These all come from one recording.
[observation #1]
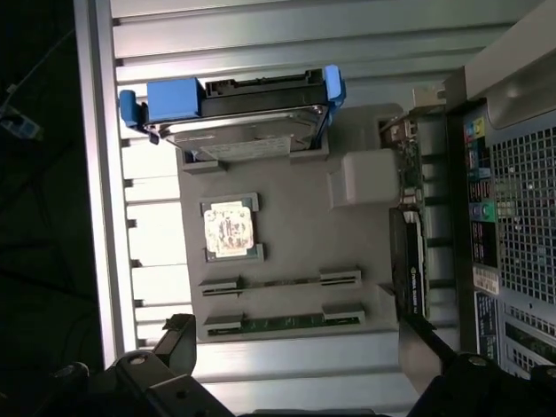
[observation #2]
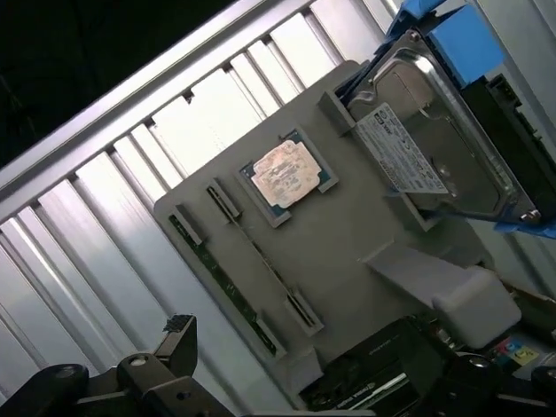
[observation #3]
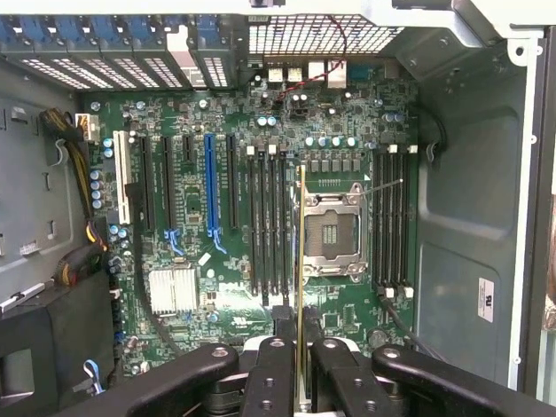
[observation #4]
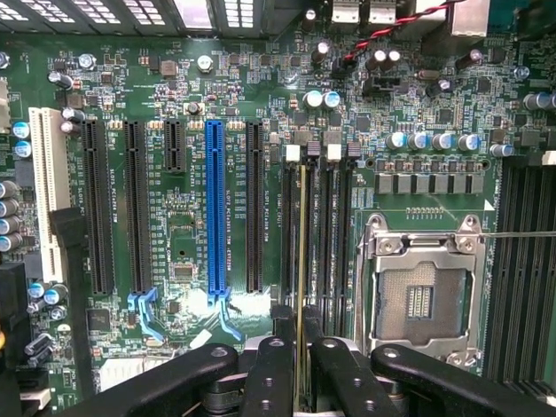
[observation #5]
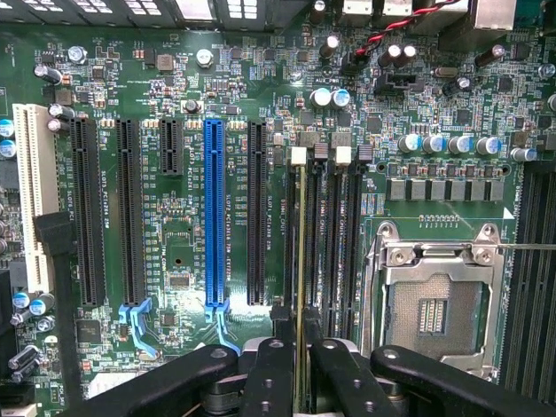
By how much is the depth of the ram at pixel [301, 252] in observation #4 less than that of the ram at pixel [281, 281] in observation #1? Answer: 13.1 cm
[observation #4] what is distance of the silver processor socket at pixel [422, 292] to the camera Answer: 20.4 cm
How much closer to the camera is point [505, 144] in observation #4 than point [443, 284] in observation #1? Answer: 13.4 cm
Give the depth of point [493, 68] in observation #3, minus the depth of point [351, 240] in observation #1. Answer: -8.6 cm
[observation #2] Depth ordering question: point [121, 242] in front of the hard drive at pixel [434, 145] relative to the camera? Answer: no
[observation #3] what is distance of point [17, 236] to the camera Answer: 24.0 cm
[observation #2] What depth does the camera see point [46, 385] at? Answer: 8.2 cm
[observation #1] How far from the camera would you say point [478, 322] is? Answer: 31.0 cm
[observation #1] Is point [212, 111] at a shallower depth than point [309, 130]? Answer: yes
